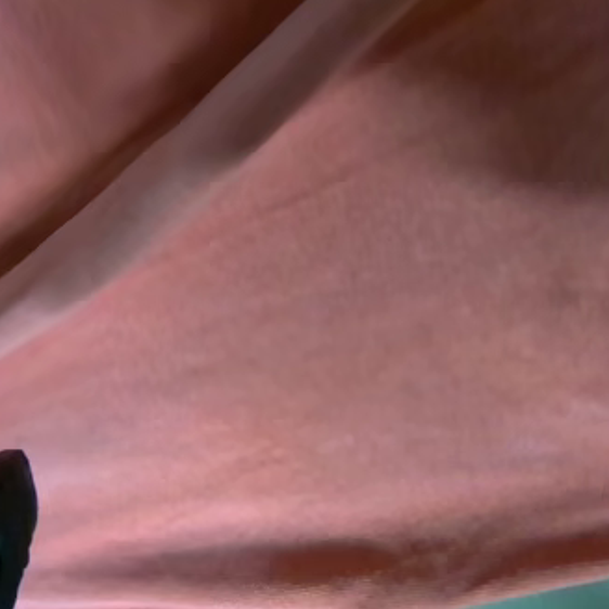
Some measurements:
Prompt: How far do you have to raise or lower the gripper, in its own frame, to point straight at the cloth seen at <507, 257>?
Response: Up 0.023m.

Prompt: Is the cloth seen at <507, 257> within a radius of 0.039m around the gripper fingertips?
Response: No.

